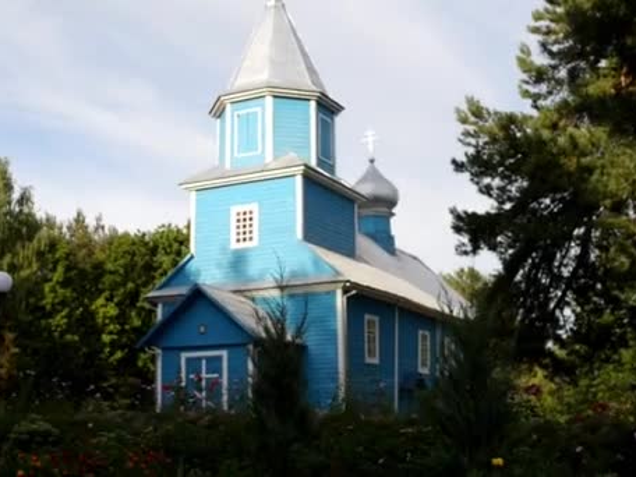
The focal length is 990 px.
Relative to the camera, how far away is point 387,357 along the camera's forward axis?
2763 centimetres

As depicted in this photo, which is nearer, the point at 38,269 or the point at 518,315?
the point at 518,315

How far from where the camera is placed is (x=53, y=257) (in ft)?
122

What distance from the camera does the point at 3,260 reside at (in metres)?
37.1

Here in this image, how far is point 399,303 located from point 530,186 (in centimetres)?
1219

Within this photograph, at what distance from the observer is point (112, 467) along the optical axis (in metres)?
11.2

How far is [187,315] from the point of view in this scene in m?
24.3

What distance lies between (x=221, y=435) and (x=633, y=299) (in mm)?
9004

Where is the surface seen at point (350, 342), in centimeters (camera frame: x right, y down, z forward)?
(84, 266, 2542)

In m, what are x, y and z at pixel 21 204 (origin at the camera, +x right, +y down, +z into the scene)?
(-11.75, -1.35, 39.26)

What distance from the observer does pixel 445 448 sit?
9.00 metres

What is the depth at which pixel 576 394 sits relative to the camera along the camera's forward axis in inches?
663

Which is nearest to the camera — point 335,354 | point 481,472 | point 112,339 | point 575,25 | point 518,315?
point 481,472

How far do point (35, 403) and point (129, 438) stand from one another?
4.60 meters

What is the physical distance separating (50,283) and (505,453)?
29.8m

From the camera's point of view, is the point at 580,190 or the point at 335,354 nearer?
the point at 580,190

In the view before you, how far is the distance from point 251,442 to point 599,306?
923cm

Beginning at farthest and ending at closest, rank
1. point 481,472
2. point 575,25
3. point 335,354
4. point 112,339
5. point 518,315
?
point 112,339 > point 335,354 > point 518,315 > point 575,25 > point 481,472

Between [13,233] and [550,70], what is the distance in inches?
1020

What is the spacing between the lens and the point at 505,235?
53.6 feet

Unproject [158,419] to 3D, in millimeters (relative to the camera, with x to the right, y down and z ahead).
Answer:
(-2261, 2558, 14041)

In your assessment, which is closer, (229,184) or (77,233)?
(229,184)

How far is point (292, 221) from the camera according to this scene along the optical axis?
2620 cm
